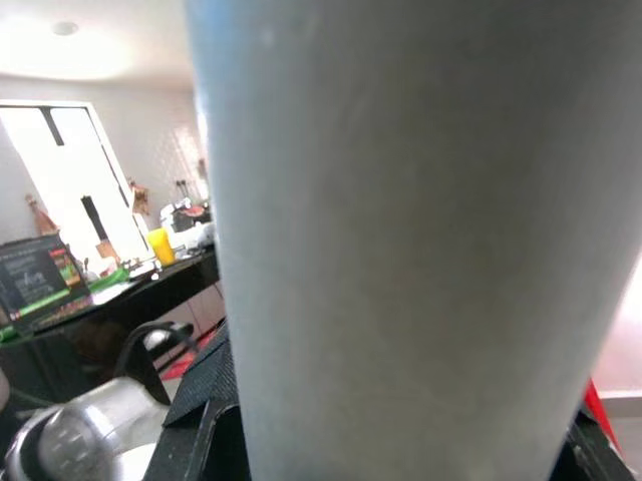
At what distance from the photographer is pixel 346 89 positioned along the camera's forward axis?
0.039 meters

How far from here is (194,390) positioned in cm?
6.8

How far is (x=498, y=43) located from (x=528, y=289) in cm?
2.6

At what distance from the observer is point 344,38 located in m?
0.038

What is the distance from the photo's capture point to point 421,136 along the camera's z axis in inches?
1.53

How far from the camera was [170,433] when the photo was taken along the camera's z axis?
0.208 feet

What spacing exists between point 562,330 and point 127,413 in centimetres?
33.2

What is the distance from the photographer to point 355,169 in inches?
1.62

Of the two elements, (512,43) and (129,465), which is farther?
(129,465)

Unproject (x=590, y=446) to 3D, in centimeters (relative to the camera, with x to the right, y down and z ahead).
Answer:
(4.2, 3.3, 6.3)

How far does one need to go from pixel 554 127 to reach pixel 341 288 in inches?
1.07

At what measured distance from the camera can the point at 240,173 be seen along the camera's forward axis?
1.89 inches

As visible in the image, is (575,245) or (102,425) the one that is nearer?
(575,245)

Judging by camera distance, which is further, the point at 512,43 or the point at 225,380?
the point at 225,380

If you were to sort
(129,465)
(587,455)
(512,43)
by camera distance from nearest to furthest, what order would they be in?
(512,43) < (587,455) < (129,465)

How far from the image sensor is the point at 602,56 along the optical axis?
3.8 centimetres

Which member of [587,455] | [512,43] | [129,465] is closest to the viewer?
[512,43]

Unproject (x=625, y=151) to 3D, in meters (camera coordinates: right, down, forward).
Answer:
(0.031, -0.009, 0.041)

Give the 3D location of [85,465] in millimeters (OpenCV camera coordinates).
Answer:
(-159, 155, 271)

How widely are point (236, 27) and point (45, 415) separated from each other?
1.138 ft

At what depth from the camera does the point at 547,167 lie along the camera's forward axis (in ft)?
0.131
